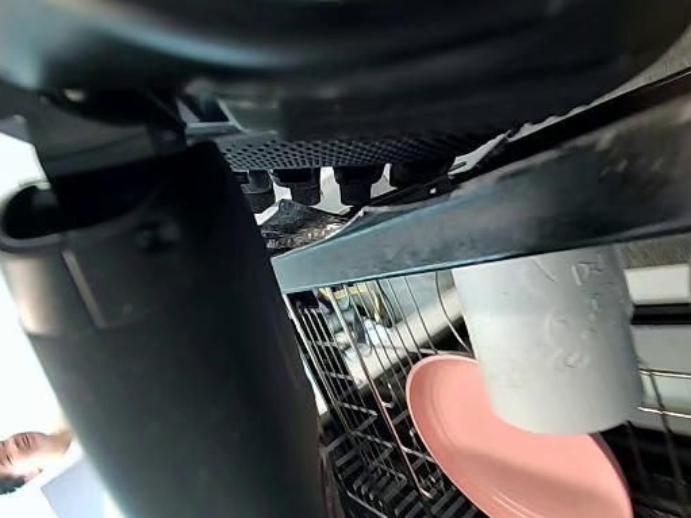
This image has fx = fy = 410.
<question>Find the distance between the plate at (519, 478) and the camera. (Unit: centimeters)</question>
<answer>Its depth is about 38.6 cm.</answer>
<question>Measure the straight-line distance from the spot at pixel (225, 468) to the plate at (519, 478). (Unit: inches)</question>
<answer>About 16.3 in apart.</answer>
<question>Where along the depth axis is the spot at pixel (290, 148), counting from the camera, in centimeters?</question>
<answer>About 7.7 cm.</answer>
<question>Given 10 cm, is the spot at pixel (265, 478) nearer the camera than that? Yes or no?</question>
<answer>Yes</answer>
